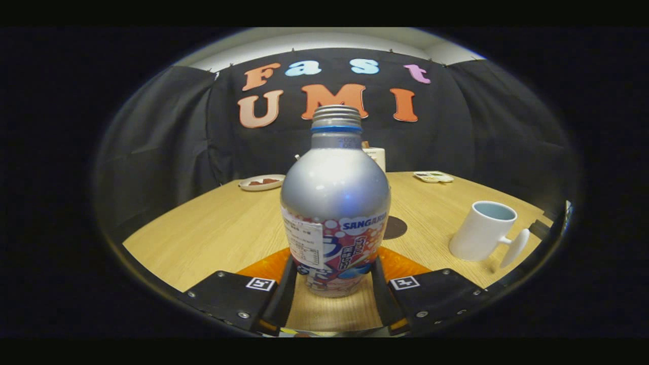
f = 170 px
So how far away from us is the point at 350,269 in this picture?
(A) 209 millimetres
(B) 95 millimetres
(B)
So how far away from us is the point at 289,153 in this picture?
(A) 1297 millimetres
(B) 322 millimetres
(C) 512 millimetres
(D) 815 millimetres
(D)
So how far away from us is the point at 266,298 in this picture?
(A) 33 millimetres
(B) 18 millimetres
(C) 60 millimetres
(C)
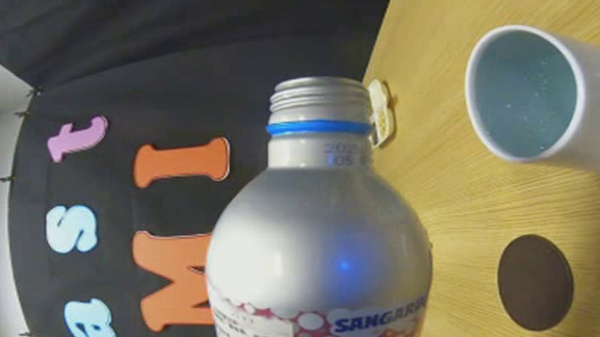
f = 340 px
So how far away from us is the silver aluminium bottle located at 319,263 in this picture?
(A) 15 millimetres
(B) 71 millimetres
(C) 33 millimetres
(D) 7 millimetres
(B)
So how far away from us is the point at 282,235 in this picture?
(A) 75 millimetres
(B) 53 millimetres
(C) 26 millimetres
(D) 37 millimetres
(A)
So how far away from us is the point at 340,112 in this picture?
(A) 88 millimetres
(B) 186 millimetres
(A)
